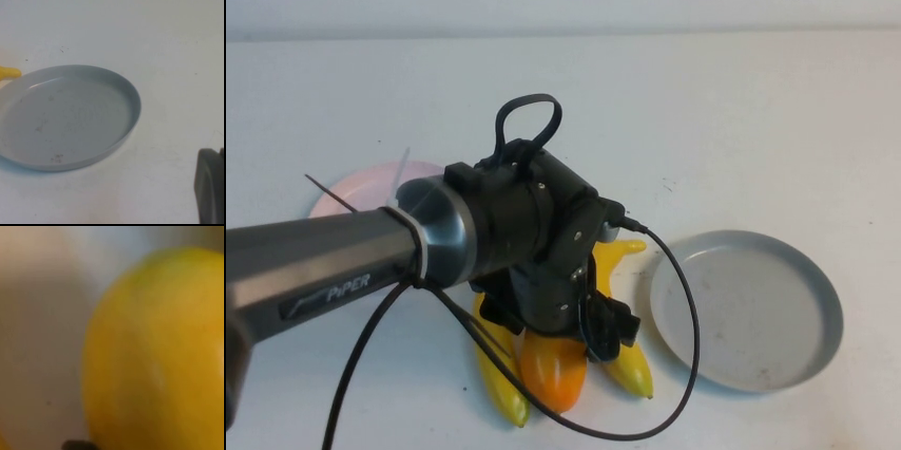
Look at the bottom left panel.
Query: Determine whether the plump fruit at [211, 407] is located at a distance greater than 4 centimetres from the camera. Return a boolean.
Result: true
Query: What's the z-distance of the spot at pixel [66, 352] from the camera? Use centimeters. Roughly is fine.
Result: About 15 centimetres.
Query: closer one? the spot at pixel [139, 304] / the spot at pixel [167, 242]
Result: The spot at pixel [139, 304].
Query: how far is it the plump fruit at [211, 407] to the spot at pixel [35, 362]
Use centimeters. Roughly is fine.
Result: I get 7 centimetres.
